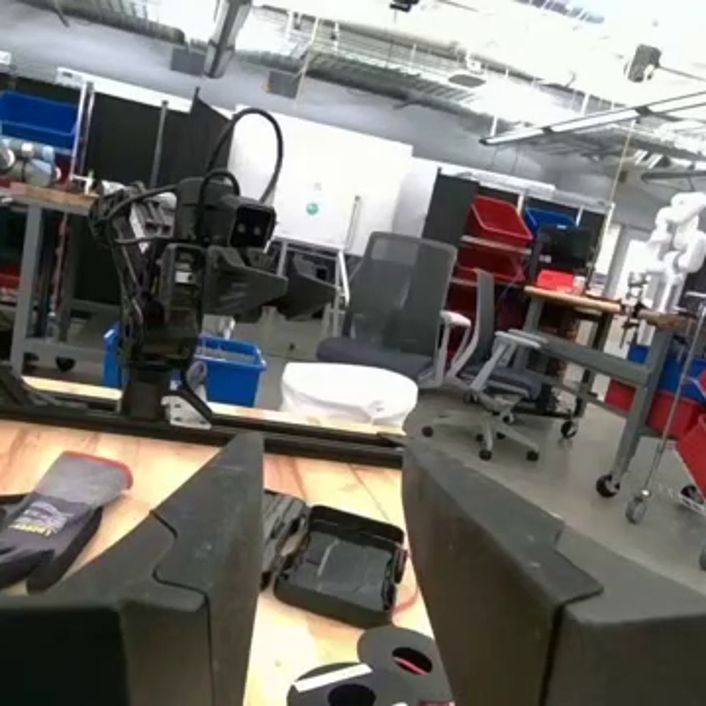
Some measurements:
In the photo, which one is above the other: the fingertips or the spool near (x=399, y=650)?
the fingertips
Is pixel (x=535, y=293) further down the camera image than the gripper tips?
no
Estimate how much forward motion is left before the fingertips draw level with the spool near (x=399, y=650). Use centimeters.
21.0
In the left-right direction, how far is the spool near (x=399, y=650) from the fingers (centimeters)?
right 6.4
